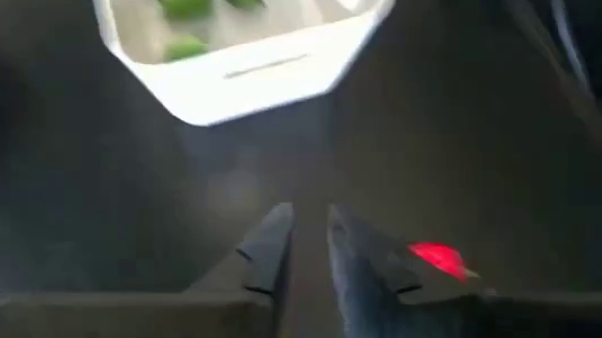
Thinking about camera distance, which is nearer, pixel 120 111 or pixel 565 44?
pixel 120 111

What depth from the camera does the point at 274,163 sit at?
23.5 cm

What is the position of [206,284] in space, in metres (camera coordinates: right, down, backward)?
(-0.016, 0.019, -0.060)

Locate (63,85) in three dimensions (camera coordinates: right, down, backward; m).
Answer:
(-0.159, -0.056, -0.233)

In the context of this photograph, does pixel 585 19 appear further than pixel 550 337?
Yes

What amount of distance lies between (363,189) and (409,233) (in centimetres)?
3.9

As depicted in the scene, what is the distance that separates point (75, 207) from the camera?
21.4 cm

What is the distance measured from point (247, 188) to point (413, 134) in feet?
0.388

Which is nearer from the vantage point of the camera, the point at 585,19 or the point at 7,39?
the point at 7,39

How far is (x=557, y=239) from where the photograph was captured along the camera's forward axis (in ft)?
0.798

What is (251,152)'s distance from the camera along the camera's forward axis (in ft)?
0.772

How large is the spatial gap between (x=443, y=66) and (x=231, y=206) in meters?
0.181

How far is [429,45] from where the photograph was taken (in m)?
0.272

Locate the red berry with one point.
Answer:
(437, 257)

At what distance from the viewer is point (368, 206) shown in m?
0.235

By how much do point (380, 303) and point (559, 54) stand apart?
0.991 ft

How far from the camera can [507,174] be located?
25.2 centimetres

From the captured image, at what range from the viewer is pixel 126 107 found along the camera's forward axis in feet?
0.767
